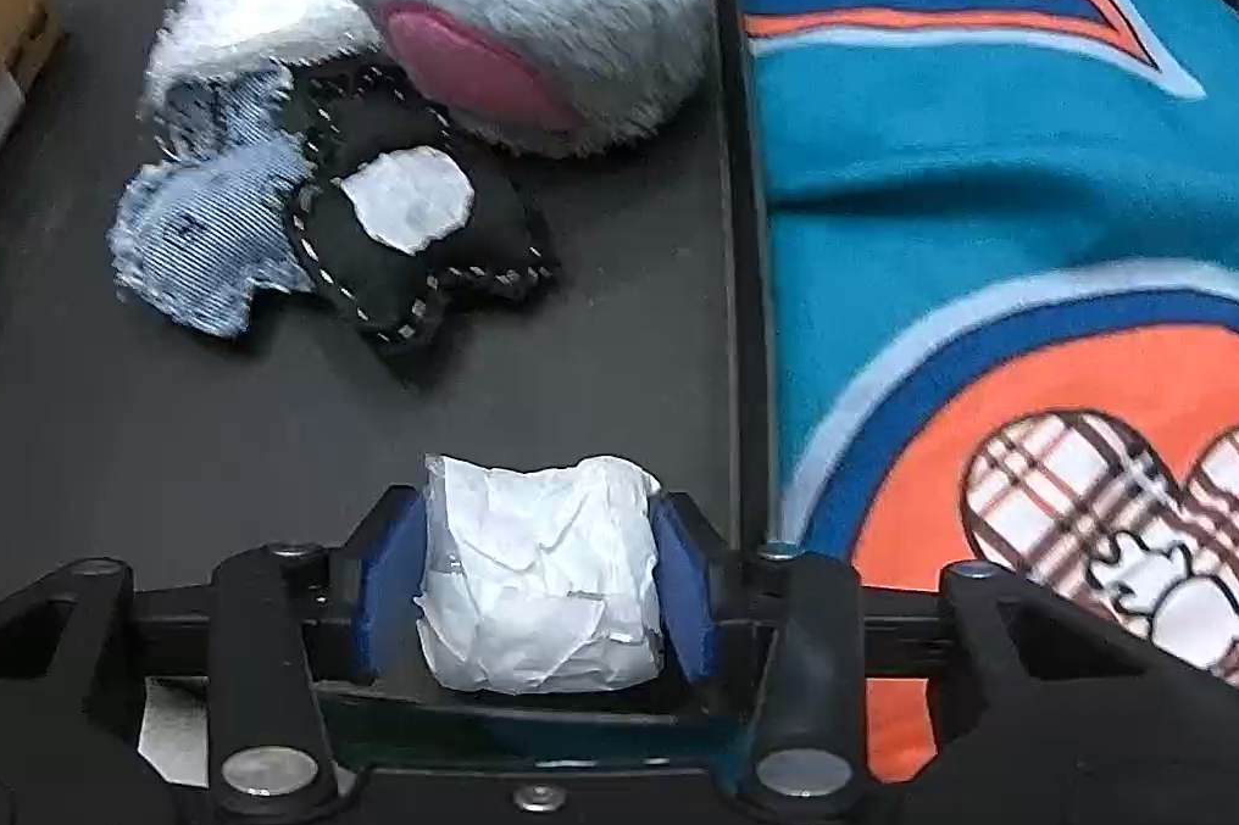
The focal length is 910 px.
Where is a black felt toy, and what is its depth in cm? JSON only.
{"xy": [398, 230], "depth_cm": 19.0}
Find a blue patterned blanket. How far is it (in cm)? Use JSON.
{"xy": [1061, 145], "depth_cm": 19.2}
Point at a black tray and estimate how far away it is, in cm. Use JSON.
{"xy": [146, 439], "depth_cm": 19.3}
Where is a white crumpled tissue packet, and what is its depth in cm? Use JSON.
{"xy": [539, 584], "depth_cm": 12.2}
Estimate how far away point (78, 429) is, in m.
0.196
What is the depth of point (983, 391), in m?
0.178
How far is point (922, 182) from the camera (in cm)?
19.9
